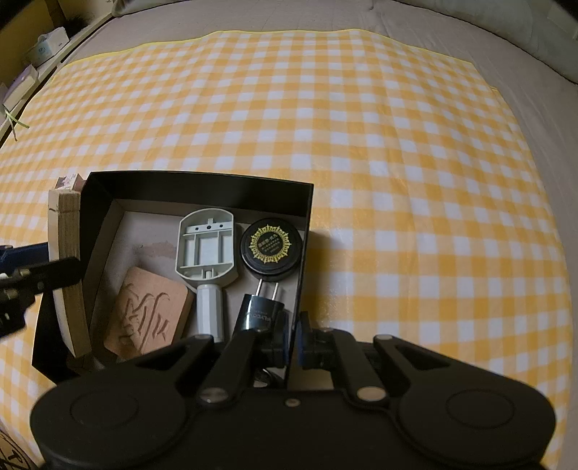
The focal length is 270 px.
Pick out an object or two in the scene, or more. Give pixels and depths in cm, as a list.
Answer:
- black box (202, 188): 20.0 cm
- black plug (261, 310): 19.0 cm
- round black tin (271, 249): 21.0 cm
- carved brown slab (148, 310): 18.8 cm

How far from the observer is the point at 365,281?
21.7 centimetres

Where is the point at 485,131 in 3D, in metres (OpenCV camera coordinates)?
(0.276, -0.176, 0.283)

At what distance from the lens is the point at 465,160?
0.262 meters

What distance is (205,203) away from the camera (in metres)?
0.218

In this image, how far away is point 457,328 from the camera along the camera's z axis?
202 mm

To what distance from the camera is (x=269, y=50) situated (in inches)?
13.43

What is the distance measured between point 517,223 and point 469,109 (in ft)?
0.627

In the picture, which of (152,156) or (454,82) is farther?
(454,82)

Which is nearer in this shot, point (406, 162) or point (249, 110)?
point (406, 162)

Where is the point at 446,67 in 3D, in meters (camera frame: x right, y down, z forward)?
(0.274, -0.332, 0.335)

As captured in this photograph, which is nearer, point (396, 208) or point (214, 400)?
point (214, 400)

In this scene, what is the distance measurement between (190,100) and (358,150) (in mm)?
233

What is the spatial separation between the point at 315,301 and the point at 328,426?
167 mm

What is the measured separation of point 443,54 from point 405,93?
230 millimetres

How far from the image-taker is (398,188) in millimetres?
246

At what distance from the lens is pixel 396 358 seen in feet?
0.238

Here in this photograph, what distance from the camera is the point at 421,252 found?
8.83 inches
